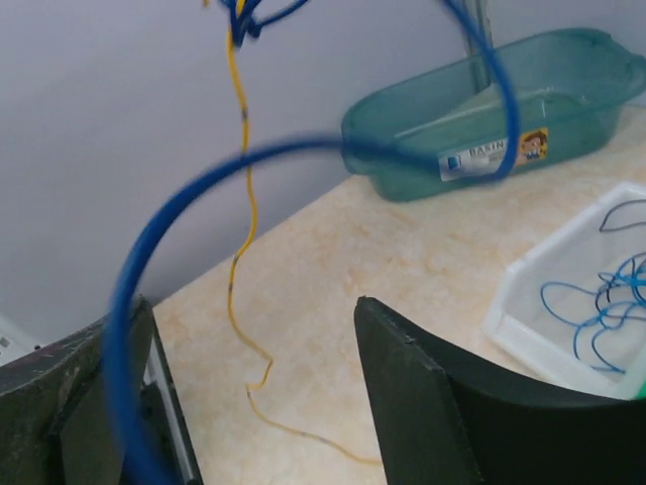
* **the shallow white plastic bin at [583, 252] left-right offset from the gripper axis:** 28.9 cm to the right.
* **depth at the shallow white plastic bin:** 38.8 cm.
